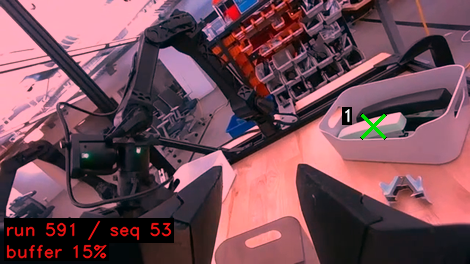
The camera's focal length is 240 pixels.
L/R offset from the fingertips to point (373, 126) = 22.2 cm to the right
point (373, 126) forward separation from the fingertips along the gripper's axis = 28.4 cm
